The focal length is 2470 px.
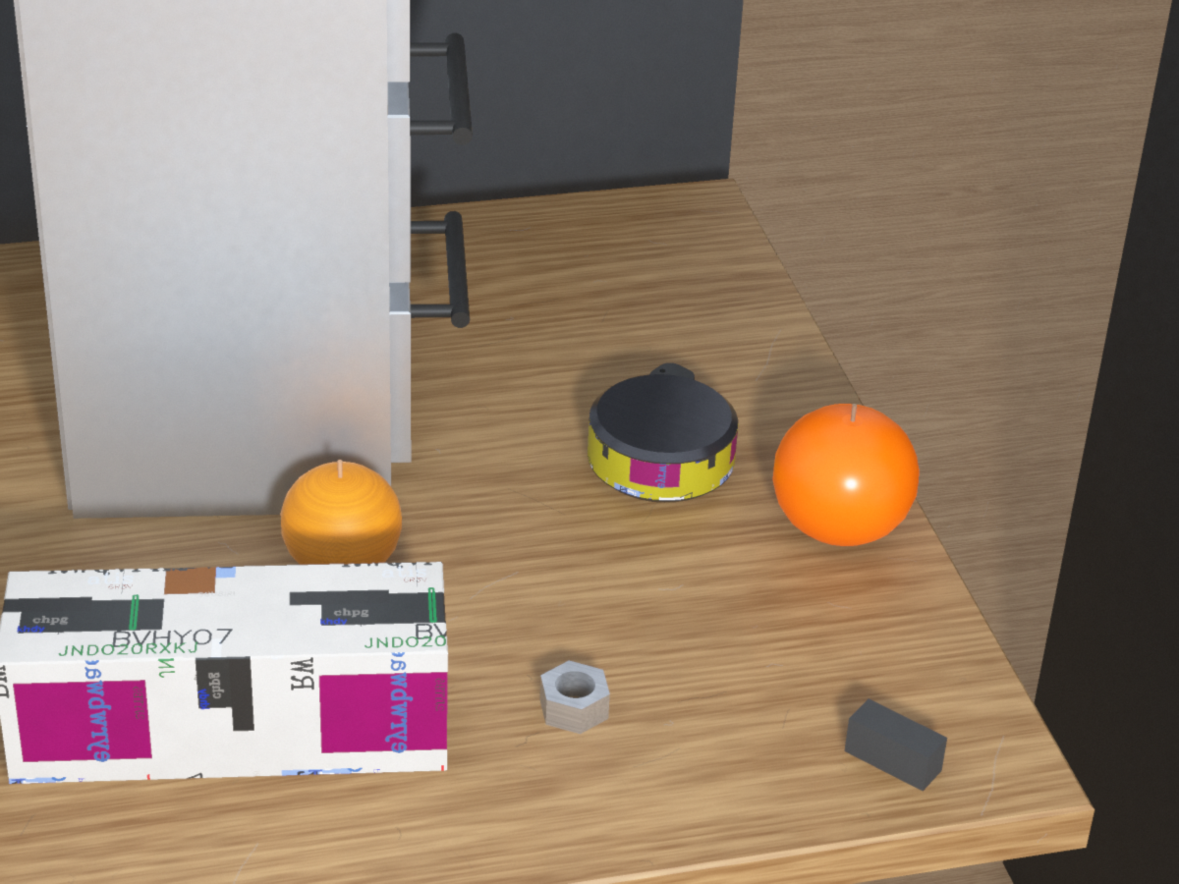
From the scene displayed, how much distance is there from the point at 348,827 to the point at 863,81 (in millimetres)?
2379

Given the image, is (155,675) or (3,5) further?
(3,5)

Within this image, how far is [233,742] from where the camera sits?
1.188m

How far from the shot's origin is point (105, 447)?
1.334 m

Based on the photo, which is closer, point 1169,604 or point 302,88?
point 302,88

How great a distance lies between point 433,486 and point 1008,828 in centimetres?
38.7

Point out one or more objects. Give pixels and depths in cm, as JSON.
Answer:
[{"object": "can", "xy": [662, 438], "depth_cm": 138.3}, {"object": "nut", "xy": [574, 686], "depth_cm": 125.5}]

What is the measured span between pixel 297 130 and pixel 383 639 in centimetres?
26.1

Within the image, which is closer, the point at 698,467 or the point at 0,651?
the point at 0,651

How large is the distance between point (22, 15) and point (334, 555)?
1.043 ft

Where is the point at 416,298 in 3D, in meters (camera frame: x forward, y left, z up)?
(1.554, 0.109, 0.091)

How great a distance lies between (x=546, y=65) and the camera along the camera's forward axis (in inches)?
65.21

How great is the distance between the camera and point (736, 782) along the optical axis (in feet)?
3.980

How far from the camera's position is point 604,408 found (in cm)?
140.5

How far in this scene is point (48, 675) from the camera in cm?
115.3

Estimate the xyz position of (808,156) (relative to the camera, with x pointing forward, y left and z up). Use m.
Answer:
(3.226, -0.286, 0.373)

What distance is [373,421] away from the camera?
133.8 centimetres

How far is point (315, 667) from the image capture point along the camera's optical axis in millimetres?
1164
